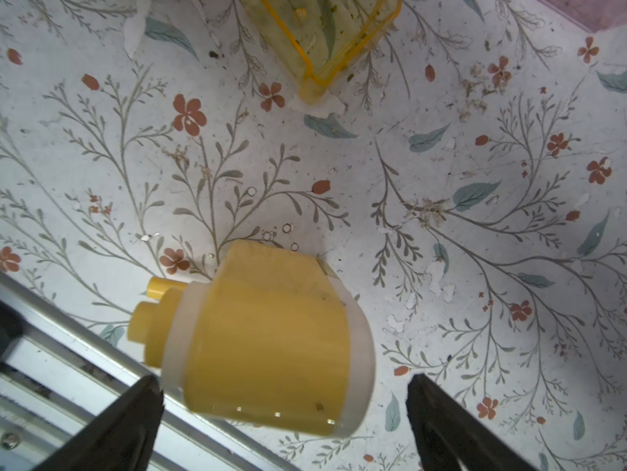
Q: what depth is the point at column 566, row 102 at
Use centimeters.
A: 17 centimeters
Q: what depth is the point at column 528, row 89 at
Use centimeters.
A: 17 centimeters
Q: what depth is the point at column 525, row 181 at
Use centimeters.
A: 18 centimeters
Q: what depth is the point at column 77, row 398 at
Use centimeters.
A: 16 centimeters
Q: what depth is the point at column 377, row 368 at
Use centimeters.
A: 19 centimeters
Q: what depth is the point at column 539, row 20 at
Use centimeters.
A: 16 centimeters
